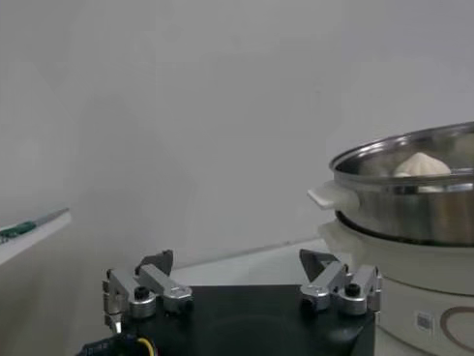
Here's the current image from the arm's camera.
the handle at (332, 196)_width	61 millimetres.
